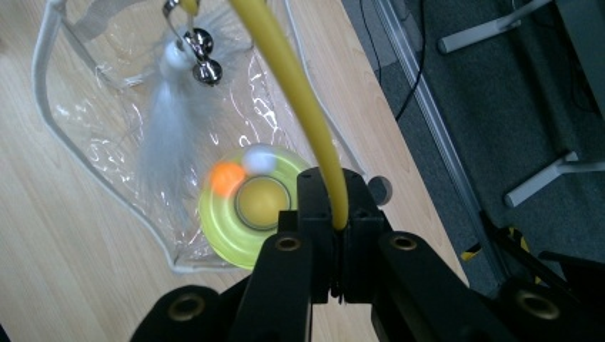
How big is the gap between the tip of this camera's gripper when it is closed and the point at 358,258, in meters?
0.035

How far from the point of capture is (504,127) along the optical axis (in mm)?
1482

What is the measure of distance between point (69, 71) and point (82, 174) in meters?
0.133

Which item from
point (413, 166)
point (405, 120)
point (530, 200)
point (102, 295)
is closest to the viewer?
point (102, 295)

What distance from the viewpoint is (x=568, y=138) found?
1.605 m

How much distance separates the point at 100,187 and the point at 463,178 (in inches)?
55.00

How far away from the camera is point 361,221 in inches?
3.23

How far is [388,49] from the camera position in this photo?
1334mm

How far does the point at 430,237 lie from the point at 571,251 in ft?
5.141

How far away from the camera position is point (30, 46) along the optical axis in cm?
38.5

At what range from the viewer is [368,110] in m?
0.520

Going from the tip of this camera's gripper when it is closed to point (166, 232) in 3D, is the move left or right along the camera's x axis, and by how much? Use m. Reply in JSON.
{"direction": "left", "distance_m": 0.191}

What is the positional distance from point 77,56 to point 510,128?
5.575 ft

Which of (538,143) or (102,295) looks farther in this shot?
(538,143)

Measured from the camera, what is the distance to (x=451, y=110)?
4.582ft

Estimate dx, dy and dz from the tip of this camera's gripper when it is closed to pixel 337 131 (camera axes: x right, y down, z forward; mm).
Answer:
(48, -69, 388)

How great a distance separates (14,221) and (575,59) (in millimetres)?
2325

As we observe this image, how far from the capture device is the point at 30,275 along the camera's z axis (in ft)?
1.210

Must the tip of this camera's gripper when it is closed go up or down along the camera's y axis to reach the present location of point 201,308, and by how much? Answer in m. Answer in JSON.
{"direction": "down", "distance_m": 0.019}

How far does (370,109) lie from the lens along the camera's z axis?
521mm

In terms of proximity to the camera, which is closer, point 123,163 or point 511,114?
point 123,163

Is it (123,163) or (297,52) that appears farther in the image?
(297,52)

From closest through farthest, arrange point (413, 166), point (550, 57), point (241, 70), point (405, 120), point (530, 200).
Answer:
point (241, 70) < point (413, 166) < point (405, 120) < point (530, 200) < point (550, 57)

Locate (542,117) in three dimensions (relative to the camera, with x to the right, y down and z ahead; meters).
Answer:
(1.222, -0.270, 1.560)

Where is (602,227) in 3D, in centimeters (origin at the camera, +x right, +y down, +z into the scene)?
(159.8, 30.1, 164.0)

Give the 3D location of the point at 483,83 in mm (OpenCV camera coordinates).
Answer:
(858, -415, 1461)

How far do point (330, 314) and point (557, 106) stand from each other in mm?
1791
